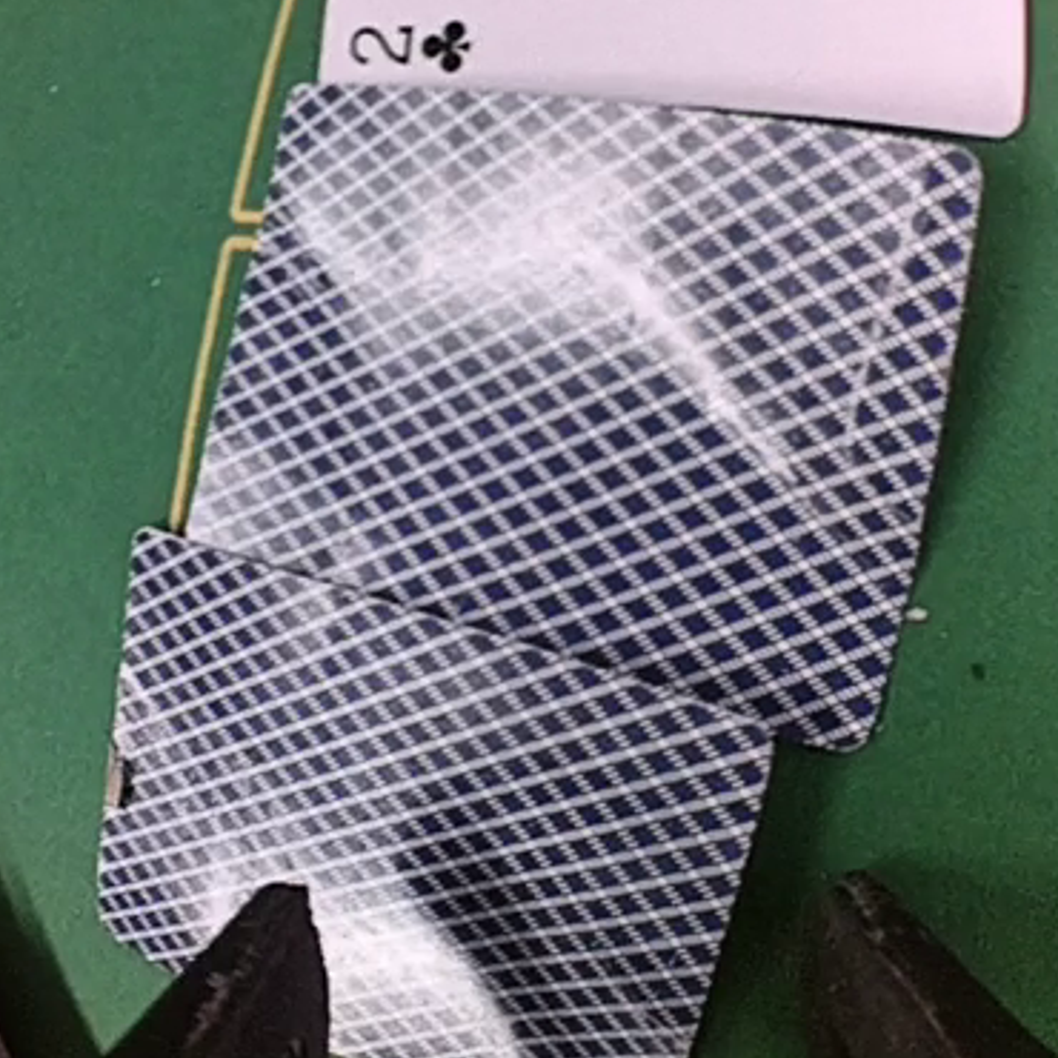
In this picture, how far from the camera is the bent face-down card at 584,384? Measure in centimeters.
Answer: Around 10.3 centimetres.
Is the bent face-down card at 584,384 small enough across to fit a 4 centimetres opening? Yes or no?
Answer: No.
